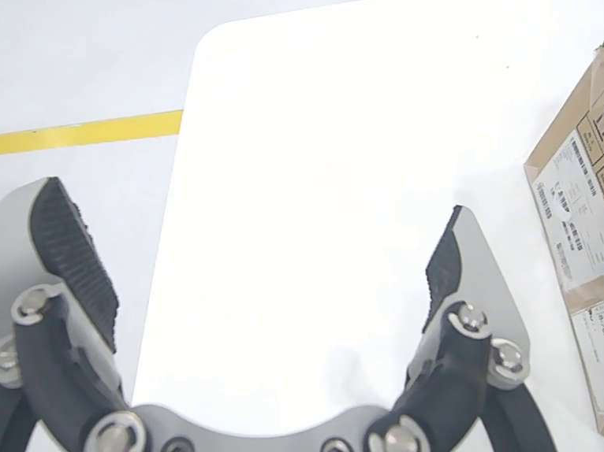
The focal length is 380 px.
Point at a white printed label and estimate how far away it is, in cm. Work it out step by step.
Location: (585, 240)
Edge pixels: (551, 159), (597, 276)
Apparent size = sqrt((597 - 551)^2 + (276 - 159)^2) = 126 px
Real size ≈ 9.6 cm
Distance from the camera = focal length * real size / apparent size = 380 * 9.6 / 126 = 29.0 cm
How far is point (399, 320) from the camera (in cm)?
33.6
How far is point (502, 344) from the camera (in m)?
0.084
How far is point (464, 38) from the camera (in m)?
0.437
